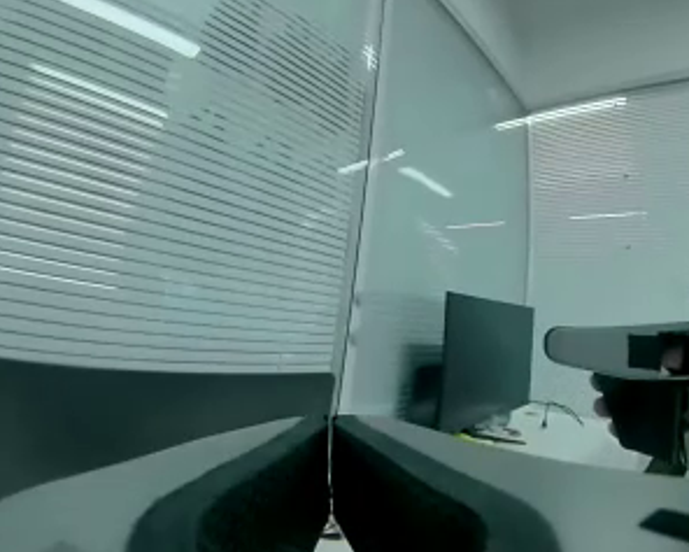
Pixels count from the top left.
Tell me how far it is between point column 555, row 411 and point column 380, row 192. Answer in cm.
135.5 centimeters
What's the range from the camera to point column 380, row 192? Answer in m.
0.886 meters
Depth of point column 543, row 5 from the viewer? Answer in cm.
160.7 centimeters
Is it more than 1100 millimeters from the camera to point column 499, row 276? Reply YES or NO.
YES
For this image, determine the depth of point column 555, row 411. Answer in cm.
147.4 centimeters
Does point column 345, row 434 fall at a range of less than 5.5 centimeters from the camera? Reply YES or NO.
NO
